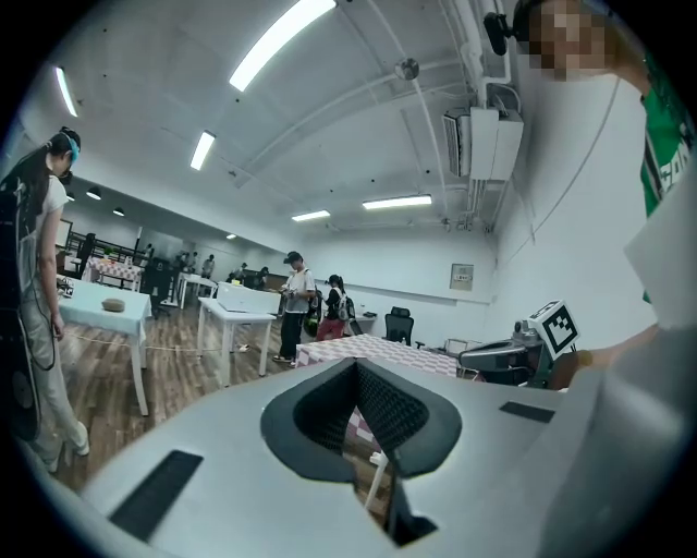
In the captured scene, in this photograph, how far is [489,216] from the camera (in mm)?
2622

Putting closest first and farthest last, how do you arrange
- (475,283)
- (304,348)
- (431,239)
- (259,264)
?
(304,348), (475,283), (431,239), (259,264)

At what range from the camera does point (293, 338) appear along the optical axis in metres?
2.23

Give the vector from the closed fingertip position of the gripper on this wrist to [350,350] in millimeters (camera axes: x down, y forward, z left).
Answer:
(498, 1085, 11)

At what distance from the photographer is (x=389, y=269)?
3921 millimetres

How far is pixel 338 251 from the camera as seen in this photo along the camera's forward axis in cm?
481.0

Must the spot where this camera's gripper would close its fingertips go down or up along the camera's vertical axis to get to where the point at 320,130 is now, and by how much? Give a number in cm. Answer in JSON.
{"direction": "up", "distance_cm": 230.8}

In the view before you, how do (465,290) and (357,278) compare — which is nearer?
(465,290)

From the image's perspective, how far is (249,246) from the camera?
507.5cm

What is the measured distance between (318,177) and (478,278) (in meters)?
3.91

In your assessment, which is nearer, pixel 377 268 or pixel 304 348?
pixel 304 348

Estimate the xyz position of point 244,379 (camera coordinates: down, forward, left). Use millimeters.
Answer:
(1121, 1458, 1168)

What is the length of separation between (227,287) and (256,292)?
1.050ft

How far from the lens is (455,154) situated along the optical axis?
54.95 inches

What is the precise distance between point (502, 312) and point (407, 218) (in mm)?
2729

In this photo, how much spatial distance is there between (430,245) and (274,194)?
4.09 m

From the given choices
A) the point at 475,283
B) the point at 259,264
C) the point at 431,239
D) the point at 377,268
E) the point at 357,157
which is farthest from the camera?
the point at 259,264

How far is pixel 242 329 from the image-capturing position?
293.2 cm

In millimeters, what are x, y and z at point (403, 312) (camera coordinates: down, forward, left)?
(606, 2826, -946)

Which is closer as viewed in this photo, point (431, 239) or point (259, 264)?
point (431, 239)

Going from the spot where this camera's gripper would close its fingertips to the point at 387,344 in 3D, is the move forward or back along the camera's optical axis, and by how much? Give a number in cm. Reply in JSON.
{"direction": "forward", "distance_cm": 142.4}

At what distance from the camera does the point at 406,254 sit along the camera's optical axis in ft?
12.33

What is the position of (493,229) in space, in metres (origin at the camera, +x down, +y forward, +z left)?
(-1.047, 2.775, -3.059)

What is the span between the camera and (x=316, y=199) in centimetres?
386.4

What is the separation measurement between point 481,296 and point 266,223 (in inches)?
227.23

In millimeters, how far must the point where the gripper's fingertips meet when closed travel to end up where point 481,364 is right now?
223

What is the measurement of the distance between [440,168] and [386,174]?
114.8cm
